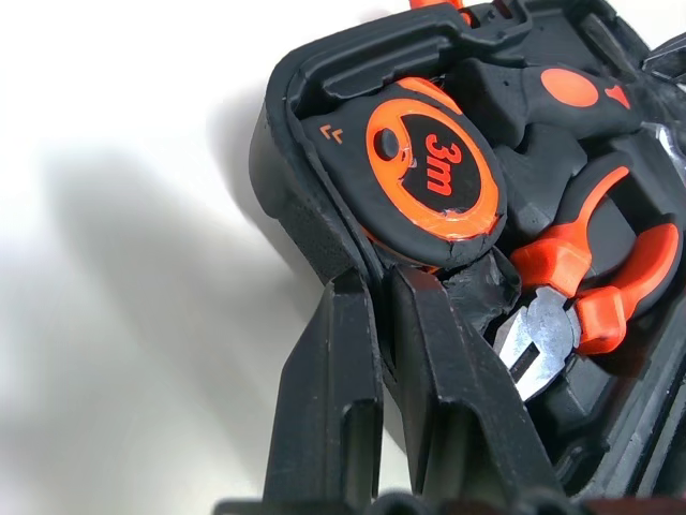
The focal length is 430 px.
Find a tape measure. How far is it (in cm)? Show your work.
Position in the image: (415, 172)
Opposite edges: (369, 97), (472, 261)
Size in the image = √((472 − 369)² + (261 − 97)²) = 194 px
True size ≈ 5.2 cm
Depth = focal length × true size ÷ size in the image = 430 × 5.2 ÷ 194 = 11.5 cm
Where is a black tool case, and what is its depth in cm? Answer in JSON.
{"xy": [608, 424], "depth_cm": 11.4}
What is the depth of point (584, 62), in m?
0.173
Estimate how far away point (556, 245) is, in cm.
12.5
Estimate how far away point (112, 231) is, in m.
0.111
